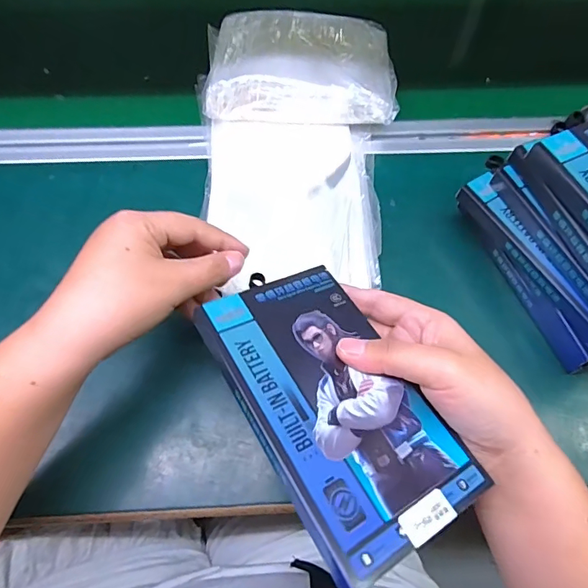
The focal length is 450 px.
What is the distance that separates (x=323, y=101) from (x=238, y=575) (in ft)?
1.356

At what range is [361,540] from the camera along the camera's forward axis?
204mm

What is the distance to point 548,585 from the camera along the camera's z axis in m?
0.240

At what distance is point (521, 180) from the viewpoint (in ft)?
1.084

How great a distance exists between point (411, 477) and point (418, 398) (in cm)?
4.6

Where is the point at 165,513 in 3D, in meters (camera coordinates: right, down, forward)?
(-0.085, 0.145, 0.303)

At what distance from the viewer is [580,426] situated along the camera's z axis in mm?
324

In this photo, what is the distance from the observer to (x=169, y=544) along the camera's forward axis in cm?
43.3

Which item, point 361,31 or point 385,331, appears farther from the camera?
point 361,31

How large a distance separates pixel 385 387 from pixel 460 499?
0.066 meters

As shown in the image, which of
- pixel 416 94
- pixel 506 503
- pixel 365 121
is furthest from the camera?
pixel 416 94

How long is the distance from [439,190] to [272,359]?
9.70 inches

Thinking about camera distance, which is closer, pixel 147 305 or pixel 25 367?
pixel 25 367

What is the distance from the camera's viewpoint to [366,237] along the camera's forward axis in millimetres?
372

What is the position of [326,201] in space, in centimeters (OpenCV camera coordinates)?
(2.9, -8.2, 39.7)

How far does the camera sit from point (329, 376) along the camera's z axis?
255mm

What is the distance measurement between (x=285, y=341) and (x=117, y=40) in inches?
25.59

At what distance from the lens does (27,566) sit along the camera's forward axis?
1.240ft

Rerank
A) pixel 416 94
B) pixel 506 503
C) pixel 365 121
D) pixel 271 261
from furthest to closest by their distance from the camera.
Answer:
1. pixel 416 94
2. pixel 365 121
3. pixel 271 261
4. pixel 506 503

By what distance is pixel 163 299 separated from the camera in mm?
254

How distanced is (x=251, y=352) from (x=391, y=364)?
0.257 feet

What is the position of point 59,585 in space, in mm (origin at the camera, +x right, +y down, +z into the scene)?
(-192, 239, 379)
